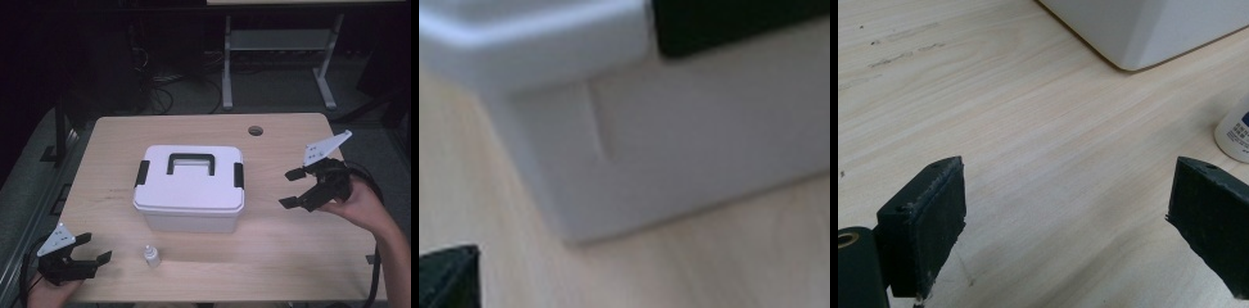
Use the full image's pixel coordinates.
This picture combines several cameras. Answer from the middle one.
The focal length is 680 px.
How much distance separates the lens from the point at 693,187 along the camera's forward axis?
0.254 metres

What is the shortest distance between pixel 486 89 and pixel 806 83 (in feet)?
0.352

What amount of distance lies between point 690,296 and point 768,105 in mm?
84

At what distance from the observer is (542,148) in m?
0.211

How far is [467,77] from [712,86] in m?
0.077

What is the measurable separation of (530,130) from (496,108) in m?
0.013

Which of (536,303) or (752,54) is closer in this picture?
(752,54)

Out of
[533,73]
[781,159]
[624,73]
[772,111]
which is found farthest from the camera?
[781,159]

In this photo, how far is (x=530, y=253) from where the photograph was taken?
0.920 feet

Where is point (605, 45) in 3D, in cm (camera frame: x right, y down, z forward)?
(-0.4, -2.5, 16.5)

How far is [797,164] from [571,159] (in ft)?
0.310

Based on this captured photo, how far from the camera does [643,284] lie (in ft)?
0.879

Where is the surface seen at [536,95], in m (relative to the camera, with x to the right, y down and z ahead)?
(-0.024, -0.015, 0.191)

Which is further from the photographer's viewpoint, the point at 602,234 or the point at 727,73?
the point at 602,234

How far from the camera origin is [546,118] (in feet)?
0.656

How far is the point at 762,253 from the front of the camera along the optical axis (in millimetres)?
270

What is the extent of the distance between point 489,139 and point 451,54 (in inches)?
5.93

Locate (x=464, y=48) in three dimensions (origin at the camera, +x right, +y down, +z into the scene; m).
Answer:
(-0.036, -0.023, 0.159)

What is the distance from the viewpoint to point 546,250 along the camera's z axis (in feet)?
0.919

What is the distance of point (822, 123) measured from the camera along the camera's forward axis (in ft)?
0.802

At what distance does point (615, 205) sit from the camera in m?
0.251

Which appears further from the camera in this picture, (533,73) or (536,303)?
(536,303)

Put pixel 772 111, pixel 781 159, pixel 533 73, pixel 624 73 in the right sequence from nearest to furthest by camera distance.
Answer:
pixel 533 73 < pixel 624 73 < pixel 772 111 < pixel 781 159
